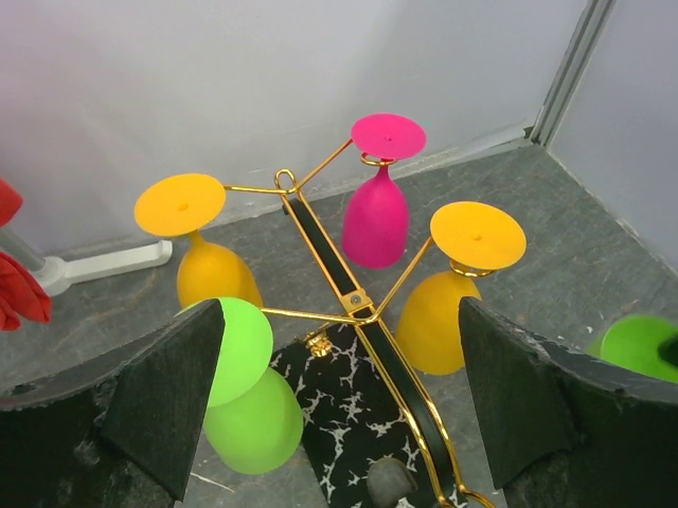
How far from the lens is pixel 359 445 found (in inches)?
18.64

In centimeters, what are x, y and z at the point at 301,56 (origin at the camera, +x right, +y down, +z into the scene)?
(-5.9, -26.3, 54.9)

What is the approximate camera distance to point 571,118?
2.618 feet

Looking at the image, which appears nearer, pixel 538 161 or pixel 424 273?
pixel 424 273

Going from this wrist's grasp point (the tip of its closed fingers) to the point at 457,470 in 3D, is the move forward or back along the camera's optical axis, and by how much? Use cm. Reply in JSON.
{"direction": "forward", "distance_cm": 9.4}

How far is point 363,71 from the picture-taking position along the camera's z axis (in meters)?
0.60

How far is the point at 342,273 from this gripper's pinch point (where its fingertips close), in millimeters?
161

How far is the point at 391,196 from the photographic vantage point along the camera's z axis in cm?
45.9

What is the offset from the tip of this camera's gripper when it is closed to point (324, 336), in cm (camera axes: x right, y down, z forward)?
(-2.6, 9.2, 40.6)

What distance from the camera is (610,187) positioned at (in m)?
0.77

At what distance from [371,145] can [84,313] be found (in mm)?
501

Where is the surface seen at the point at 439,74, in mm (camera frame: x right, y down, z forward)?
(149, -285, 654)

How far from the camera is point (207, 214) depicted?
1.101 ft

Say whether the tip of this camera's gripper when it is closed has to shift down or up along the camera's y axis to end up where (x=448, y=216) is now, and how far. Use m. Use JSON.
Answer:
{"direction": "up", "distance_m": 0.049}

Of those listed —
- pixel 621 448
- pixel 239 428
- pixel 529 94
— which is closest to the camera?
pixel 621 448

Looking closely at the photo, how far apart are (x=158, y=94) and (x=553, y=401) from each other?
571mm

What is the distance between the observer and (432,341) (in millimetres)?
386

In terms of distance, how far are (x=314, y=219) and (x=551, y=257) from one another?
47.2cm

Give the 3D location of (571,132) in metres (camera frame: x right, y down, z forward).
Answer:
(0.446, -0.238, 0.810)

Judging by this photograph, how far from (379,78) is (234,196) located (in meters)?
0.29

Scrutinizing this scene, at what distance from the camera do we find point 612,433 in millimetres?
64

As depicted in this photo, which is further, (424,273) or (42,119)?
(424,273)

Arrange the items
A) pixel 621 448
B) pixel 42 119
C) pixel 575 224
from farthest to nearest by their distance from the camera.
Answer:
pixel 575 224
pixel 42 119
pixel 621 448

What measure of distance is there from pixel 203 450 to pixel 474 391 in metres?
0.46

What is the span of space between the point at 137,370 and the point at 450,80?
69.6 cm

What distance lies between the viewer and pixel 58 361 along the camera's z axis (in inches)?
22.14

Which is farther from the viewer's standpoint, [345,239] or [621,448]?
[345,239]
